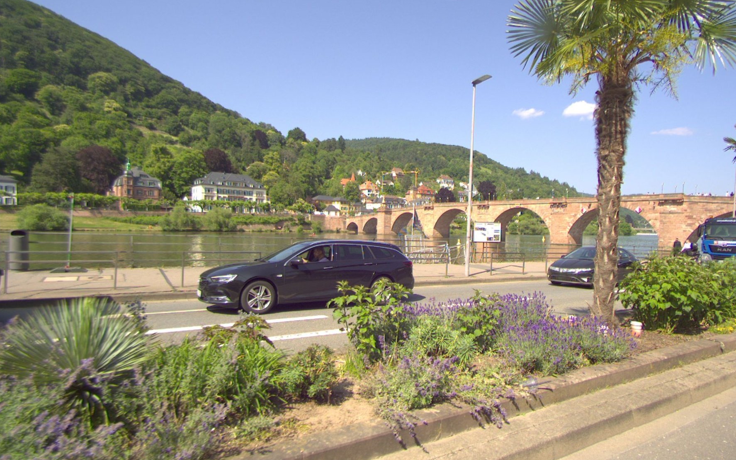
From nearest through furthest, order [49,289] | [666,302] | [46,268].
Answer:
1. [666,302]
2. [49,289]
3. [46,268]

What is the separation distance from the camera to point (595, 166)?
16.3 ft

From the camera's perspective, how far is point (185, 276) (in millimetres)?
11814

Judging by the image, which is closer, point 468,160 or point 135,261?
point 135,261

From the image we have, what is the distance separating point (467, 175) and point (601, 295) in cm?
1096

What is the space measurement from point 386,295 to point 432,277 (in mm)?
10054

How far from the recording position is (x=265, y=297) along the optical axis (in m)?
8.09

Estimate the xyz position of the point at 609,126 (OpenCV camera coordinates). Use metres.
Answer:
(2.92, -1.20, 4.85)

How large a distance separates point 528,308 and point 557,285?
940 cm

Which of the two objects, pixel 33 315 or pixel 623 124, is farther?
pixel 33 315

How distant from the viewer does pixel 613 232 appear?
4.91 meters

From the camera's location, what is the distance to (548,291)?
11811 millimetres

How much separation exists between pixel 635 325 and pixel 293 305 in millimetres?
6163

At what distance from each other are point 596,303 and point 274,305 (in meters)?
6.11

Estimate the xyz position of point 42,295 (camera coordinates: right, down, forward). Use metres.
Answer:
(-6.70, 1.31, 8.64)

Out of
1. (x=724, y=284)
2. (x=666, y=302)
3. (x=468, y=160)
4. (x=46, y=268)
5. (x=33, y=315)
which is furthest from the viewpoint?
(x=468, y=160)

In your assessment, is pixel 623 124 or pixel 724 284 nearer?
pixel 623 124

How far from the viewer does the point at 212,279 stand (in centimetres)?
804

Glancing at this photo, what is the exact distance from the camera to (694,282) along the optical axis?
5933mm

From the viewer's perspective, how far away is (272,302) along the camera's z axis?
357 inches

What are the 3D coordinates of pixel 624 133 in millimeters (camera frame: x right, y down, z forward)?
(3077, -1112, 4810)

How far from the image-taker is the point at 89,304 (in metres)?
8.52

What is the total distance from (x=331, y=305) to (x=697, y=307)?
6.44m
